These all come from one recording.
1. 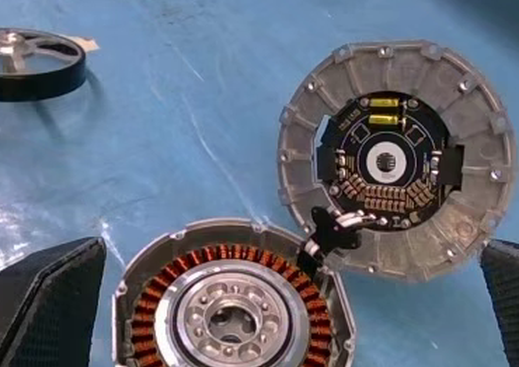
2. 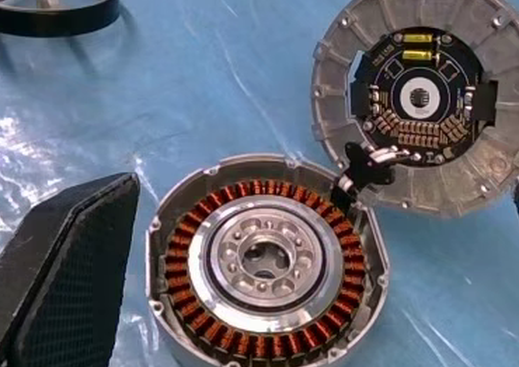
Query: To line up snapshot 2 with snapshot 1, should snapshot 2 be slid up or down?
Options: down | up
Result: down
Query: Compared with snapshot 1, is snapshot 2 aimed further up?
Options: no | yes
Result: no
